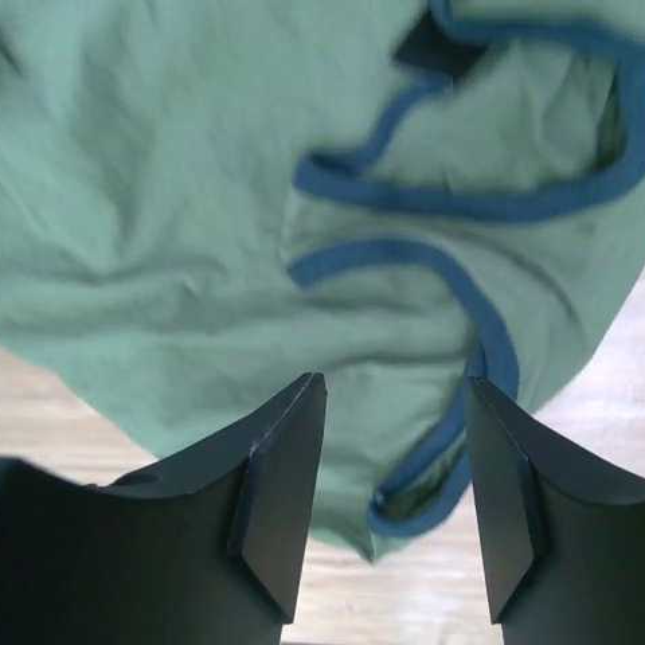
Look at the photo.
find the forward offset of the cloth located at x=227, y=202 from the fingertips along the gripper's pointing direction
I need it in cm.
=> 16.2cm
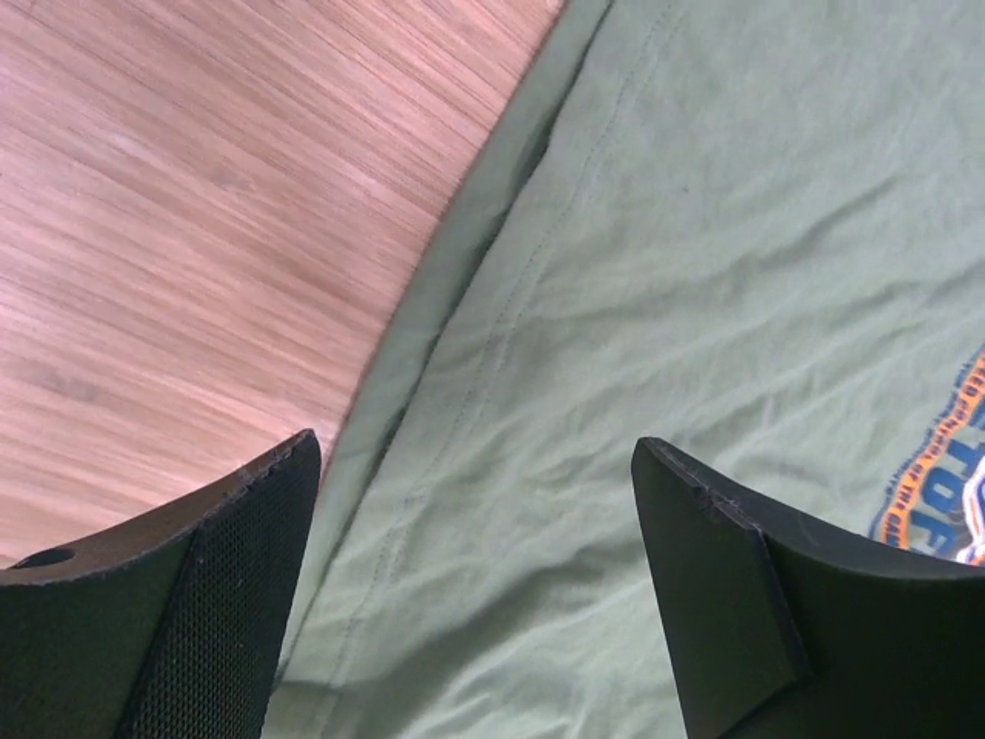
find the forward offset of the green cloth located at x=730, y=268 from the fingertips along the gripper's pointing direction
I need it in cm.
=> 8.5cm
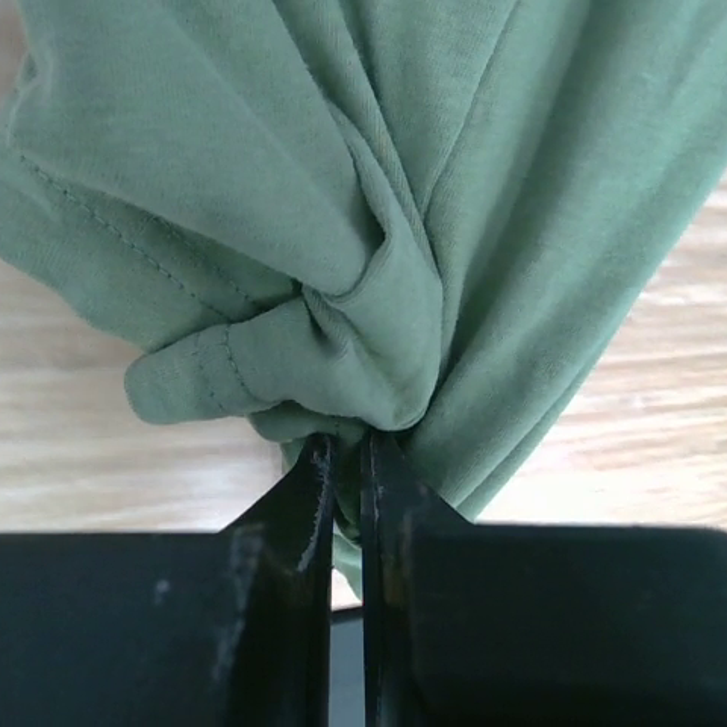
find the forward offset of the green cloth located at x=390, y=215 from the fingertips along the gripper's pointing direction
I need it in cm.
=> 1.5cm
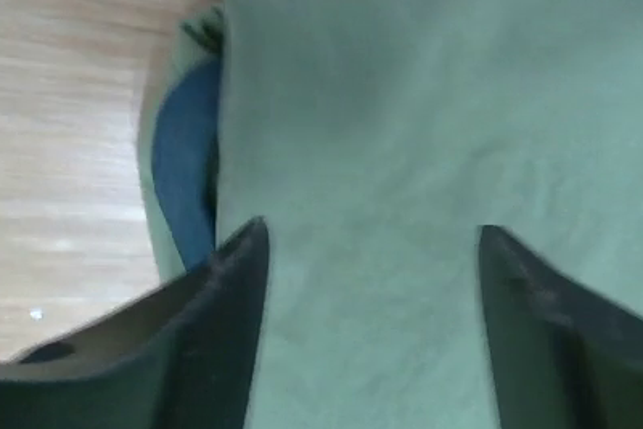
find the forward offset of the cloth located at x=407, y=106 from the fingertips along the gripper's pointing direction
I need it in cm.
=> 3.8cm
